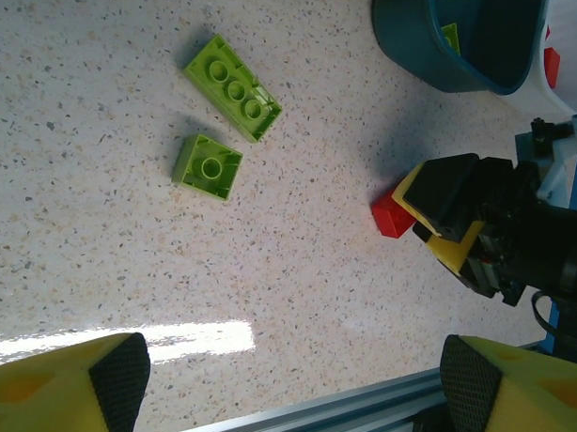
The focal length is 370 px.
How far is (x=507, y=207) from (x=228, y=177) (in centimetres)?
17.5

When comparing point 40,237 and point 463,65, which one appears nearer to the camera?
point 40,237

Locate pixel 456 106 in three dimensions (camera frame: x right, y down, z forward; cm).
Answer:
(18.0, -11.7, 39.0)

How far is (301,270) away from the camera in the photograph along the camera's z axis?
0.971 feet

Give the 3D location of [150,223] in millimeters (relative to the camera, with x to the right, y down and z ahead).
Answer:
(-85, 5, 226)

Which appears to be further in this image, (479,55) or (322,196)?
(479,55)

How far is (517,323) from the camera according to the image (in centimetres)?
54.0

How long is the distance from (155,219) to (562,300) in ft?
0.844

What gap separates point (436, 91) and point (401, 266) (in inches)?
7.09

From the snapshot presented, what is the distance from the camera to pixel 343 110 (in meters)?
0.302

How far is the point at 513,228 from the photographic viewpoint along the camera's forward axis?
23.6cm

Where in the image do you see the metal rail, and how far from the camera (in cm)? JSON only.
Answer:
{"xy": [318, 418], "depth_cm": 33.3}

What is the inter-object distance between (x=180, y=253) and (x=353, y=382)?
0.720ft

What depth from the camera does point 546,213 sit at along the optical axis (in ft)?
0.767

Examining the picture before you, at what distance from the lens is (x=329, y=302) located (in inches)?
12.50

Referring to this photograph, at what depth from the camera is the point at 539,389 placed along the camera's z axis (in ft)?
0.209

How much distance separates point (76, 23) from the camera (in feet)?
0.631

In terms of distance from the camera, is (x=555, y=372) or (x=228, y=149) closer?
(x=555, y=372)
